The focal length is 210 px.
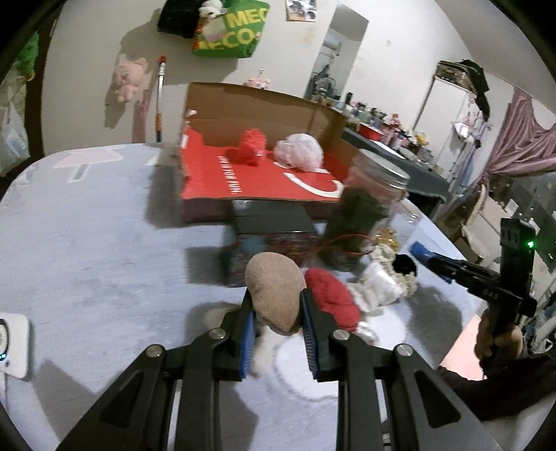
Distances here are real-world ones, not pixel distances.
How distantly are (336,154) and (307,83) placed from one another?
1.03 meters

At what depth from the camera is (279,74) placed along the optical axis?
1.01 metres

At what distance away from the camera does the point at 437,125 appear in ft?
4.53

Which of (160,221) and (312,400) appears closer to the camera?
(312,400)

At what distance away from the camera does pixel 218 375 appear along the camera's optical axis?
60 millimetres

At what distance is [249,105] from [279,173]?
166mm

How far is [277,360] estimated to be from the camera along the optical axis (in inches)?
5.61

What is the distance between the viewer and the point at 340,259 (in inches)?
8.88

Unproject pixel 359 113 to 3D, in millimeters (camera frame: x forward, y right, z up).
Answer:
(1137, 525, 830)

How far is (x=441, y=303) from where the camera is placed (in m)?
0.24

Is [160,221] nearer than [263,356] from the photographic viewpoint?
No

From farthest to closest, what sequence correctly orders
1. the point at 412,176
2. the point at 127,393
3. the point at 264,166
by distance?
the point at 412,176 > the point at 264,166 > the point at 127,393

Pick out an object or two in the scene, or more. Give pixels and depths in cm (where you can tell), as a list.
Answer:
- dark box (271,222): 15.8 cm
- red soft toy (248,147): 33.9 cm
- tan plush toy (273,290): 10.6 cm
- open cardboard box (264,177): 34.3 cm
- pale pink mesh puff (299,153)

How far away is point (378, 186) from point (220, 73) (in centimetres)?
121.8

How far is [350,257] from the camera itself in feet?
0.73

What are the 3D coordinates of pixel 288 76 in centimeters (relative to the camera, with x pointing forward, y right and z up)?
(103.5, 6.3, 102.0)

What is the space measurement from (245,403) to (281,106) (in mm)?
486

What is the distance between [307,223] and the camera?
0.556ft
